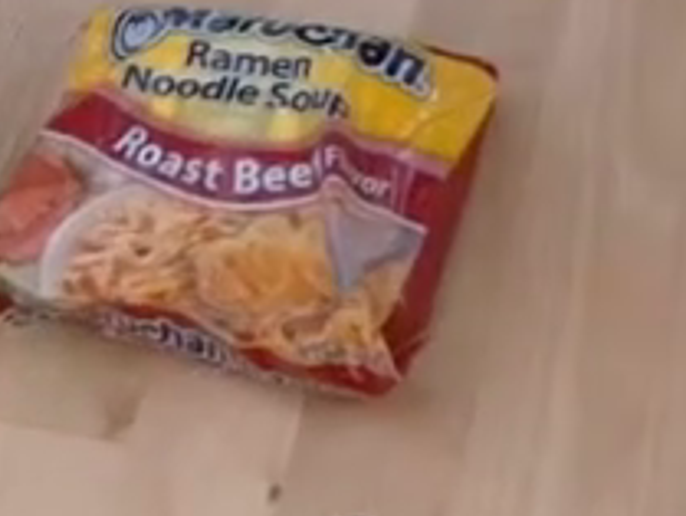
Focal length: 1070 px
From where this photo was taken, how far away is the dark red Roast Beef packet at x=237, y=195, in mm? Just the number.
295
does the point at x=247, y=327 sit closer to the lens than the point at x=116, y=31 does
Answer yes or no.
Yes
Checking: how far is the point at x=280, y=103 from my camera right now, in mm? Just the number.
302
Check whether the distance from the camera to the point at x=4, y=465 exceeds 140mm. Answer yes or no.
Yes
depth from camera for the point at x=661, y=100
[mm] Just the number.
323
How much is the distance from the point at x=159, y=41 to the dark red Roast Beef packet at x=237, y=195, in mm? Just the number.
57
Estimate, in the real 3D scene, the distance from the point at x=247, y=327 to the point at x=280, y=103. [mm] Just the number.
63
